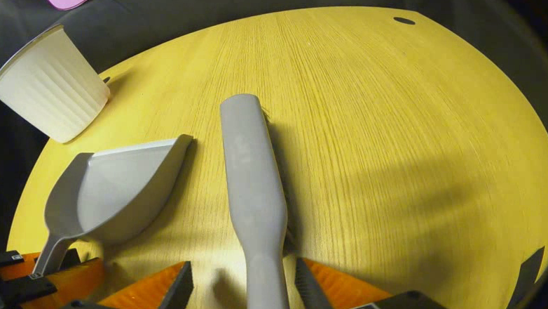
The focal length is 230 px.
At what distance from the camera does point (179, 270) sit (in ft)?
0.353

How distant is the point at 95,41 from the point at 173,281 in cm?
79.2

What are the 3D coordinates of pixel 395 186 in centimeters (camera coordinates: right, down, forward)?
(10.5, 2.8, 17.1)

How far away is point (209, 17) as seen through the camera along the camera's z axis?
1.707ft

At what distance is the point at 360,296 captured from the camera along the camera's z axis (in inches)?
3.17

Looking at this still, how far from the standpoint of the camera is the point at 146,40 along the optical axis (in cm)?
53.3

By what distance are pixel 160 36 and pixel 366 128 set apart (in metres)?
0.655

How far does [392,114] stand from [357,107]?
0.135ft

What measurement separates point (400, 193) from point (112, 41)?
813 millimetres

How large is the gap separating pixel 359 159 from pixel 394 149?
3.9 cm

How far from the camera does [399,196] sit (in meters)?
0.164

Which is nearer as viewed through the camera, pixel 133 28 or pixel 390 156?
pixel 390 156

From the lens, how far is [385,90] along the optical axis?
241 mm

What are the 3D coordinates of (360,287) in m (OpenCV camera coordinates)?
(0.047, 0.073, 0.089)

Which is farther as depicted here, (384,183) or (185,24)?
(185,24)

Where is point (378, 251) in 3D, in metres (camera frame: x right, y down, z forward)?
(0.081, 0.079, 0.142)

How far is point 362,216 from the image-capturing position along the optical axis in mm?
161

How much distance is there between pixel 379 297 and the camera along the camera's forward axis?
0.076m

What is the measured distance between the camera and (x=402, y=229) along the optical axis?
14.7 centimetres

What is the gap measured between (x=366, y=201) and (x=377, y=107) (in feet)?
0.402
